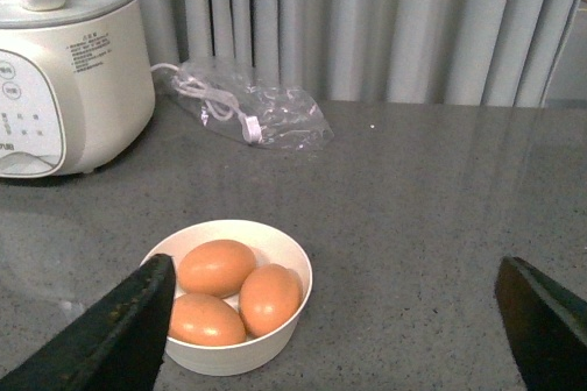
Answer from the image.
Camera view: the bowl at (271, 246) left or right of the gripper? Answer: Left, as far as I can tell.
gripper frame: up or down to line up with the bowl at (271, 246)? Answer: Shift down.
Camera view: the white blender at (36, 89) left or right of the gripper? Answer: Left, as far as I can tell.
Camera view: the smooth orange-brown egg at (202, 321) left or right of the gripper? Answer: Left, as far as I can tell.
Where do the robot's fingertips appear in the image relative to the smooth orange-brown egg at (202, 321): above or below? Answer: The robot's fingertips appear above the smooth orange-brown egg at (202, 321) in the image.
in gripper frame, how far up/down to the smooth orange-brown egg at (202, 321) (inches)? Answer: The gripper should go 6.1in down.
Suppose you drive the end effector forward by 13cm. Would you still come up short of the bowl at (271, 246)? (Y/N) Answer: Y
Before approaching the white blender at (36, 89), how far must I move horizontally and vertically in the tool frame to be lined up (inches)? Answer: Move 9.1in left and 2.9in down.
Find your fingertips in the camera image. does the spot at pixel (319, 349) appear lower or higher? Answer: The spot at pixel (319, 349) is lower in the camera image.
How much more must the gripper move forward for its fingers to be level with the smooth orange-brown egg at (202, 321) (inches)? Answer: It's 4.8in.
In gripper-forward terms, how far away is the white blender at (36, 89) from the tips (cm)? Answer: The white blender at (36, 89): 30.7cm.
